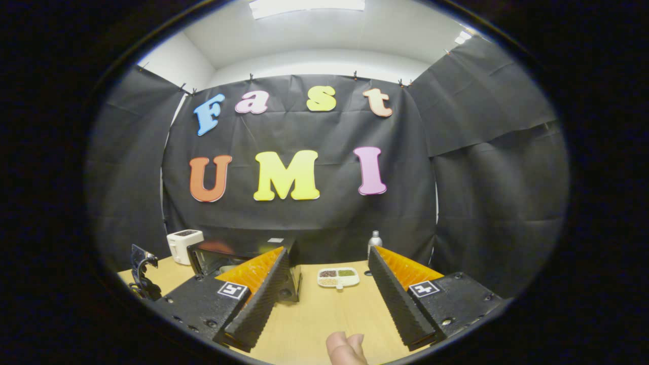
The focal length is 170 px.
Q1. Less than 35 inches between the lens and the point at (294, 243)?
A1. Yes

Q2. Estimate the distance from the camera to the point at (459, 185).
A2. ~27.1 inches

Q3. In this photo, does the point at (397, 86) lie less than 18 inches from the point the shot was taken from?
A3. No

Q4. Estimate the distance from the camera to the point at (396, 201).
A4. ~34.5 inches

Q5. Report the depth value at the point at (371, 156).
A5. ~35.1 inches

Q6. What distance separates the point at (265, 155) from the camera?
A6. ~33.0 inches

